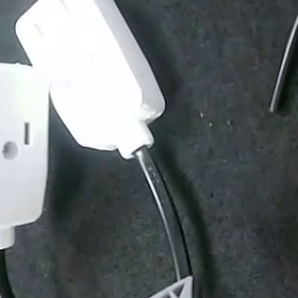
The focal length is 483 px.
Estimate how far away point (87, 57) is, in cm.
14.8
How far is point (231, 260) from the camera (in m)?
0.15
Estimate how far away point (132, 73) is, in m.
0.14
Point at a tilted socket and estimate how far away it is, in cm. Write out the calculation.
Pixel: (89, 57)
Endpoints: (51, 91), (137, 44)
Apparent size = √((137 - 51)² + (91 - 44)²) = 98 px
Real size ≈ 3.1 cm
Distance = focal length · real size / apparent size = 483 · 3.1 / 98 = 15.3 cm
